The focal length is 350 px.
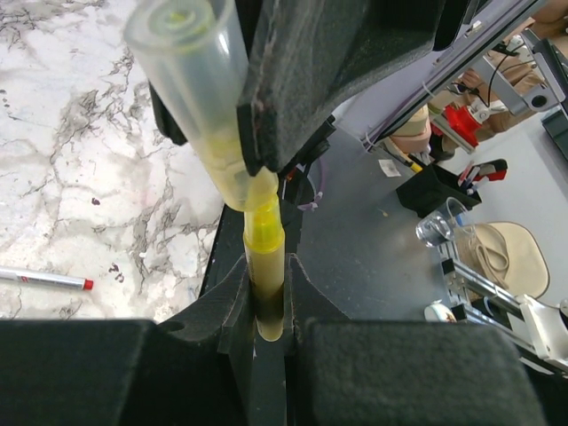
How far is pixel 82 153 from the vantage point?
0.392 metres

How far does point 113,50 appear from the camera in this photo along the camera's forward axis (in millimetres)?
503

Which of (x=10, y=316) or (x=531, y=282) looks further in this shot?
(x=531, y=282)

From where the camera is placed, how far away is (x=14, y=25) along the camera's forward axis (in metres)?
0.424

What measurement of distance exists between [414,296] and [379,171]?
1.013 ft

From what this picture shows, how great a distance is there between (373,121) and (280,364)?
605mm

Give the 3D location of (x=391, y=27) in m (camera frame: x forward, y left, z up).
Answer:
(0.095, -0.029, 0.053)

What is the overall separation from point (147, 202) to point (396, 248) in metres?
0.481

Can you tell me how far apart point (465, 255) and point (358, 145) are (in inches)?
27.87

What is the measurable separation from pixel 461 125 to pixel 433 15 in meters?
1.449

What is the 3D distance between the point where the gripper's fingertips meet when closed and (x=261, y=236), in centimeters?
6.1

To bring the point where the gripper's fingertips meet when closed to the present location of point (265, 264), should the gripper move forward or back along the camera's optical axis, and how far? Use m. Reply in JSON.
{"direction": "back", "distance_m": 0.050}

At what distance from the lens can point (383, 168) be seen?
0.840 meters

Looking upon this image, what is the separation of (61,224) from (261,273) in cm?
32.1

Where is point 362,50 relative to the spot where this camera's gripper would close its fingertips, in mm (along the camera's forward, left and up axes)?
(-65, -25, 60)

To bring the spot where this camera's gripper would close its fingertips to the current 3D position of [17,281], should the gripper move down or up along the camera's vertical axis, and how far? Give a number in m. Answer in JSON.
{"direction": "down", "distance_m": 0.037}

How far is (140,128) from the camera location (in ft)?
1.514

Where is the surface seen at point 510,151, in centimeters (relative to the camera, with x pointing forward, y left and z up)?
(253.9, -165.0, 48.7)

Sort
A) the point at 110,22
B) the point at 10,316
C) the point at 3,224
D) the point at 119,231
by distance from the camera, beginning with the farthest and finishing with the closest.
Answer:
the point at 110,22 → the point at 119,231 → the point at 3,224 → the point at 10,316

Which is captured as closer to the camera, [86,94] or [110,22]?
[86,94]

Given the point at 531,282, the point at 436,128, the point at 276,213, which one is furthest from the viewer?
the point at 436,128

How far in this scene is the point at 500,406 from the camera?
29 millimetres

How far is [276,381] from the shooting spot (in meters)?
0.393

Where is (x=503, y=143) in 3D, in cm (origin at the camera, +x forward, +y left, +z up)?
(260.6, -164.0, 56.0)

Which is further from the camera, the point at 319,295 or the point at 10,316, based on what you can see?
the point at 10,316

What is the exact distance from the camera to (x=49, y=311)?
0.300 m

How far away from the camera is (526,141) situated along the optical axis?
2.477 m
